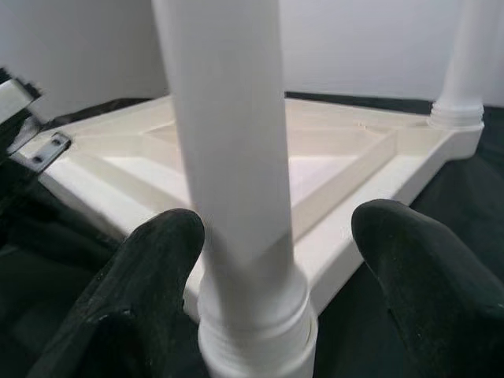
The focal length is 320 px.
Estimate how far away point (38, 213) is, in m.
0.174
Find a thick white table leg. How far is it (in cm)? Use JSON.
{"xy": [219, 43], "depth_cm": 7.7}
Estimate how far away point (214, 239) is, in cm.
9.9
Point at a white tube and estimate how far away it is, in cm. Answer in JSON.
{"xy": [457, 109], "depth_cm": 29.7}
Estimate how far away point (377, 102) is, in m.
0.525
